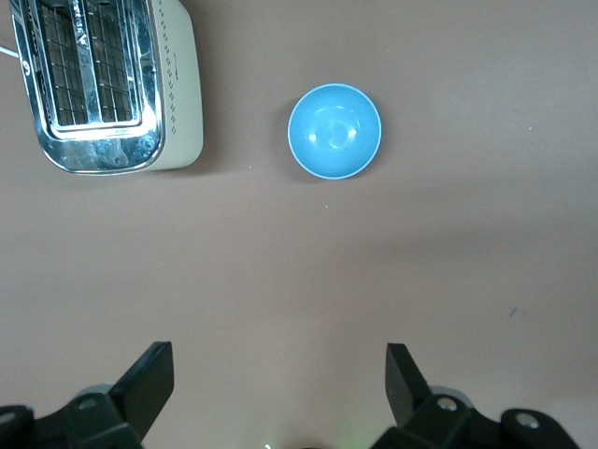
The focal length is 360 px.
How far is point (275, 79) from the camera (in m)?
0.565
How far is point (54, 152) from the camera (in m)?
0.429
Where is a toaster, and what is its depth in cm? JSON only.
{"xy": [110, 70], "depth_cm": 42.4}
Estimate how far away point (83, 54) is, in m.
0.412
